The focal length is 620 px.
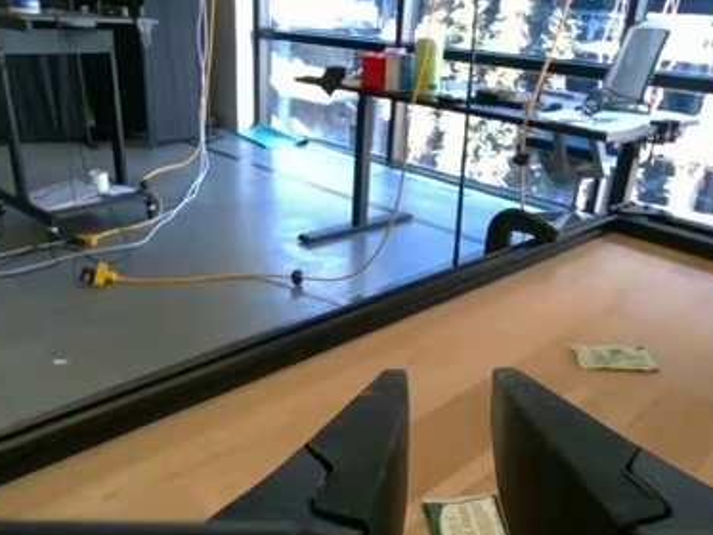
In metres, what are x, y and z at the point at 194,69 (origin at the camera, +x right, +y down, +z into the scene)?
(-1.175, -1.432, 4.564)

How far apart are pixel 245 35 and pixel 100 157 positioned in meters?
1.598

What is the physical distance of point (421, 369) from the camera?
44.4cm

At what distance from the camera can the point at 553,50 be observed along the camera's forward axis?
10.331 ft

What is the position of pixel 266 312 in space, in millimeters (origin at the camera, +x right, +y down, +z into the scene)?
(-334, 169, 2323)

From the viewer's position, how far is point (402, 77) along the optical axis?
2440mm

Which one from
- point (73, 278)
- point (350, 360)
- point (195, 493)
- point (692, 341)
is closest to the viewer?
point (195, 493)

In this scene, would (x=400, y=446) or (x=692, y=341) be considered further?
(x=692, y=341)

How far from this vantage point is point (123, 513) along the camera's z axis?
304 mm

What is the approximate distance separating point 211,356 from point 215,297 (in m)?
2.071

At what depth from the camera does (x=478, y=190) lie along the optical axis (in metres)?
3.651

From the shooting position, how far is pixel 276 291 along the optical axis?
251.9 centimetres

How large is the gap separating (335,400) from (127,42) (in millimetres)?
3318

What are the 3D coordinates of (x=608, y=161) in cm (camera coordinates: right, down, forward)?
(88.2, -37.0, 213.6)

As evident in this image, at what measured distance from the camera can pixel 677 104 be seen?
2.943 metres

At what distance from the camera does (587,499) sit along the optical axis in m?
0.062

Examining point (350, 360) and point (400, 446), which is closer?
point (400, 446)

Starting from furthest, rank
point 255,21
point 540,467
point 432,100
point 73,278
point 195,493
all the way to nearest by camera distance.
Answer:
point 255,21 → point 73,278 → point 432,100 → point 195,493 → point 540,467

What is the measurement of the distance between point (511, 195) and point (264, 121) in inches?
94.97

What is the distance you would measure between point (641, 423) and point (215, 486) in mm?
274

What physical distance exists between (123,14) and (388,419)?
3.254 m

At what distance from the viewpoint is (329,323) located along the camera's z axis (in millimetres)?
471

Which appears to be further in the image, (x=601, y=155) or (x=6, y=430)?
(x=601, y=155)
